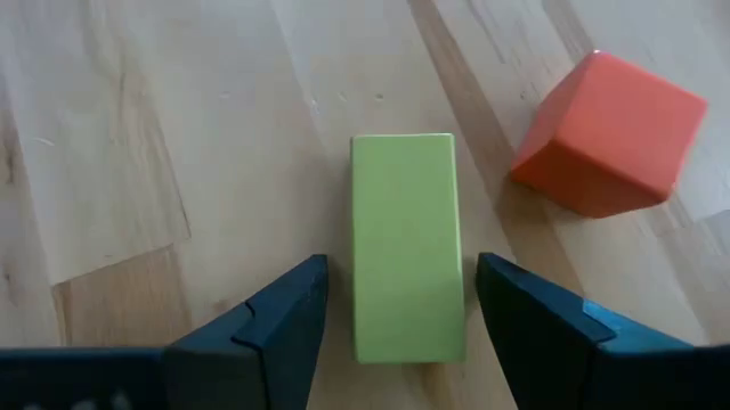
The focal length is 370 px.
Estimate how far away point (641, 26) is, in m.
0.124
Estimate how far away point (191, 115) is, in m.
0.117
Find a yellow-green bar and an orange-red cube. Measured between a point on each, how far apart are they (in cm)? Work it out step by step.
Yellow-green bar: at (405, 246), depth ~ 9.1 cm
Orange-red cube: at (607, 134), depth ~ 8.5 cm
Difference in the image plane ~ 5.3 cm
Depth difference = 9.1 - 8.5 = 0.6 cm
Straight-line distance = sqrt(difference in the image plane**2 + depth difference**2) = sqrt(5.3**2 + 0.6**2) = 5.3 cm
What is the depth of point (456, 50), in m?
0.122
